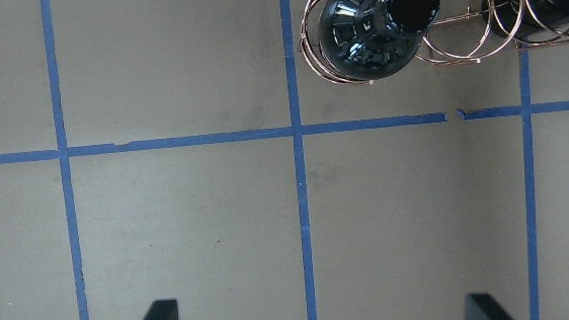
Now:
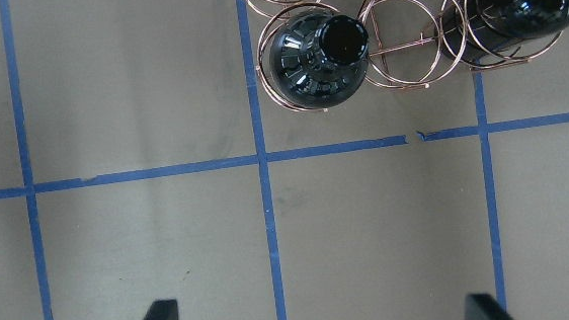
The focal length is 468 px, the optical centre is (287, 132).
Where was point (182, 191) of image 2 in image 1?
[215, 161]
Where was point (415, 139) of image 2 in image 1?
[455, 117]
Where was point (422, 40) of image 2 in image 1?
[469, 14]
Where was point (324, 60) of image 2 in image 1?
[391, 25]
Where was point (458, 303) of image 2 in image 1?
[489, 285]
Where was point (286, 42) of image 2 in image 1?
[338, 9]
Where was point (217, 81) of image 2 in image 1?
[254, 50]
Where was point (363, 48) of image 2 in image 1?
[434, 14]
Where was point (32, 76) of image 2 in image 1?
[68, 38]
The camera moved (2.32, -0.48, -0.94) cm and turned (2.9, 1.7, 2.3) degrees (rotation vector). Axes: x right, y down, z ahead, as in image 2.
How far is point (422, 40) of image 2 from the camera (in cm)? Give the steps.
Match in image 1: (469, 14)
Lens distortion: small
With the camera's turn undone = (469, 14) rotated by (-2.9, -1.7, -2.3) degrees = (447, 33)
Parallax in x = 447 − 422 = 25 px
Pixels from centre = 447 − 287 = 160 px
Depth = (focal length × move right − pixels from centre × move ahead) ÷ parallax = (468 × 2.32 − 160 × (-0.94)) ÷ 25 = (1085.76 − (-150.4)) ÷ 25 = 1236.16 ÷ 25 = 49.4 cm
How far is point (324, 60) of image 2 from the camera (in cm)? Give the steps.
Match in image 1: (391, 25)
Lens distortion: small
With the camera's turn undone = (391, 25) rotated by (-2.9, -1.7, -2.3) degrees = (372, 46)
Parallax in x = 372 − 324 = 48 px
Pixels from centre = 372 − 287 = 85 px
Depth = (focal length × move right − pixels from centre × move ahead) ÷ parallax = (468 × 2.32 − 85 × (-0.94)) ÷ 48 = (1085.76 − (-79.9)) ÷ 48 = 1165.66 ÷ 48 = 24.3 cm
